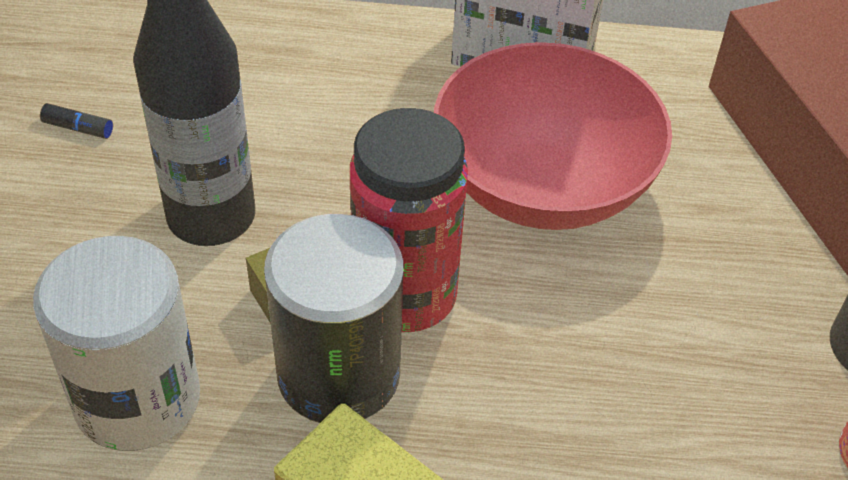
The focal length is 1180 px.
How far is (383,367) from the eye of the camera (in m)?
0.66

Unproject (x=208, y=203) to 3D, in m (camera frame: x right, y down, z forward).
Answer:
(-0.135, -0.023, 0.741)

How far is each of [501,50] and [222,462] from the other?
0.34 meters

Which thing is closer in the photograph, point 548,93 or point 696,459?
point 696,459

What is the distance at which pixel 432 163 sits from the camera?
0.64 metres

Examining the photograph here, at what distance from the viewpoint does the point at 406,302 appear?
2.306ft

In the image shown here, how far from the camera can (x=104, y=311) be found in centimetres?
60.2

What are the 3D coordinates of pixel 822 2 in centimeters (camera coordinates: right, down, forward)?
(28.3, -16.9, 83.9)

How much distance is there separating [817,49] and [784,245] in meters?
0.14

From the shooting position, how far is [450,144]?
648 mm

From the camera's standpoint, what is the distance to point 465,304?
2.457 feet

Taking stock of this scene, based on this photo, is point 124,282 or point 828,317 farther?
point 828,317

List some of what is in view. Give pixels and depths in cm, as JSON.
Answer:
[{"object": "bowl", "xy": [556, 133], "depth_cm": 84.1}]

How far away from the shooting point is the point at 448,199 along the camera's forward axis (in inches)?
25.47

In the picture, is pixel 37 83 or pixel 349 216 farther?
pixel 37 83

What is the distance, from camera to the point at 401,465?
633mm

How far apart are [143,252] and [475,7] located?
335 mm

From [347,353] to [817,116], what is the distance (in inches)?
13.92
